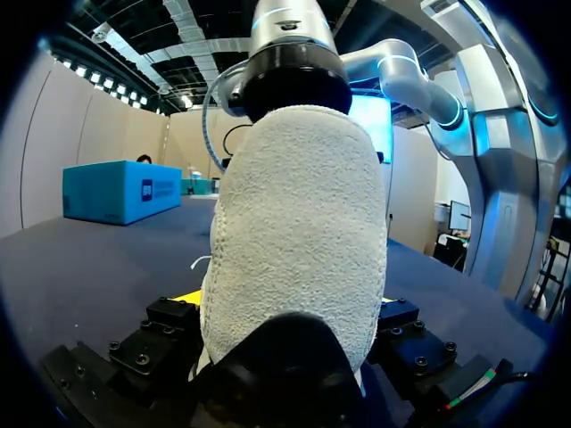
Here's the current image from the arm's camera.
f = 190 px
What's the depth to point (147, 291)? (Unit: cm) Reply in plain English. Point (147, 291) is at a depth of 13.4 cm.
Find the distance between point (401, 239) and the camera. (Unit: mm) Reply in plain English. Seen from the camera, point (401, 239) lies at a depth of 2239 mm.
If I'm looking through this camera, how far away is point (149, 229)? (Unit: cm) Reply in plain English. From the lens, point (149, 229) is about 30.8 cm away.
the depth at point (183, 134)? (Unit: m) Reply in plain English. The range from the camera to point (183, 134) is 2.196 m.
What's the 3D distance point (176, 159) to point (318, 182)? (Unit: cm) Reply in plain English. The direct distance between point (176, 159) and point (318, 182) works out to 280.1 cm.
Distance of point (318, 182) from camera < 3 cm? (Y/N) N.
